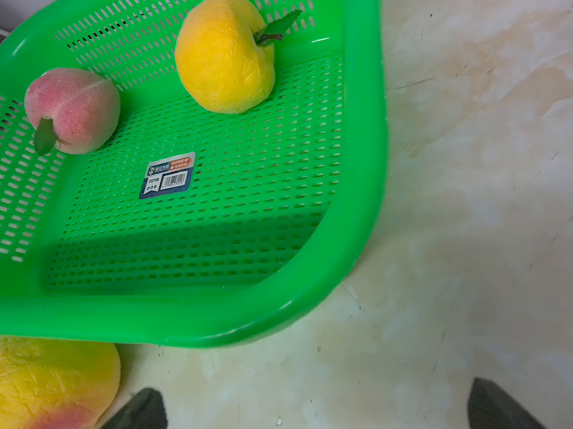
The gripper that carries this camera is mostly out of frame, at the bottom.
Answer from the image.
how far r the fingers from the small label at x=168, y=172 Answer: roughly 26 cm
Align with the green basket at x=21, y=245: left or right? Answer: Left!
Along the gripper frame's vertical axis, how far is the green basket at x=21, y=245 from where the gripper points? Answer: For the arm to point straight at the green basket at x=21, y=245, its up/down shift in the gripper's frame is 8 cm down.
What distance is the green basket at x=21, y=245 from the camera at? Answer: The camera is 31 cm from the green basket at x=21, y=245.
